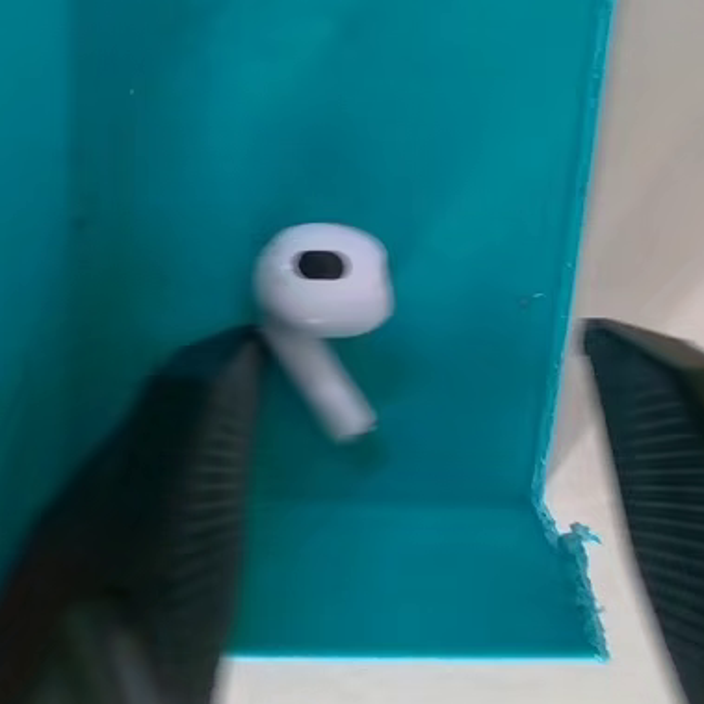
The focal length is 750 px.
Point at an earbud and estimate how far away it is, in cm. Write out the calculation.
Location: (320, 277)
Opposite edges: (315, 225), (342, 439)
Apparent size = √((342 - 315)² + (439 - 225)²) = 216 px
Real size ≈ 3.1 cm
Distance = focal length × real size / apparent size = 750 × 3.1 / 216 = 10.8 cm
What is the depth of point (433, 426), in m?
0.12
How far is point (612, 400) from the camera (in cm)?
9.4
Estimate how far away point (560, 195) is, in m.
0.11
